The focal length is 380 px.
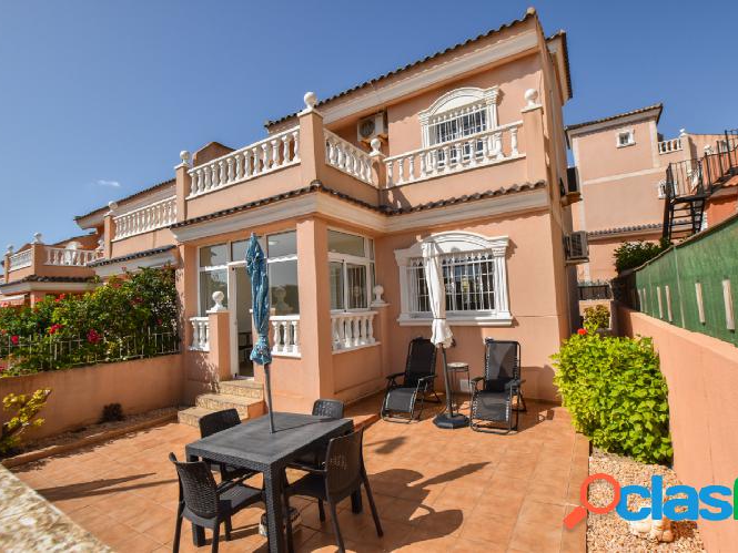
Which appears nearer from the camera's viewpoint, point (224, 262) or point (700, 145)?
point (224, 262)

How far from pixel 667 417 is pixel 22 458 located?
10092 millimetres

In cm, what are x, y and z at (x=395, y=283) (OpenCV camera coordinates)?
(69, 17, 994)

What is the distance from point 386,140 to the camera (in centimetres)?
1302

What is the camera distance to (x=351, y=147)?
9284 mm

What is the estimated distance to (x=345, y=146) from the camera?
910 cm

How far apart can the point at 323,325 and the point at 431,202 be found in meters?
4.27

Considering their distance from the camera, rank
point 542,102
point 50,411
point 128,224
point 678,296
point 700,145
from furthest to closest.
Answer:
point 700,145 → point 128,224 → point 542,102 → point 50,411 → point 678,296

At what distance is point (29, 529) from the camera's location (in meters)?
0.87

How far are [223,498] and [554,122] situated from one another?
521 inches

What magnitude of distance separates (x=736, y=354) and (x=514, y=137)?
23.8 feet

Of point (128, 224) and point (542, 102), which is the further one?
point (128, 224)

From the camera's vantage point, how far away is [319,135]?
8050 mm

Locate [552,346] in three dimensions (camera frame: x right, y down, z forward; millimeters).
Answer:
(3915, 1496, 8123)

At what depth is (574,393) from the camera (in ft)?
19.4

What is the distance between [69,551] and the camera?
2.51 feet

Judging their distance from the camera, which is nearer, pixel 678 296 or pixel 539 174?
pixel 678 296

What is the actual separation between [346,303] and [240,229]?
309cm

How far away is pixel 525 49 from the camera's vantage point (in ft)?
32.3

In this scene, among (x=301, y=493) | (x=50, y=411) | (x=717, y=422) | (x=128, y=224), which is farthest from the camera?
(x=128, y=224)

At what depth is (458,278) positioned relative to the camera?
9.33 m

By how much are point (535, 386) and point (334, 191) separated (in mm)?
6090

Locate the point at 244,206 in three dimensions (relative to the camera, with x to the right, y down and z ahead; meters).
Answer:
(-2.84, -1.60, 8.57)
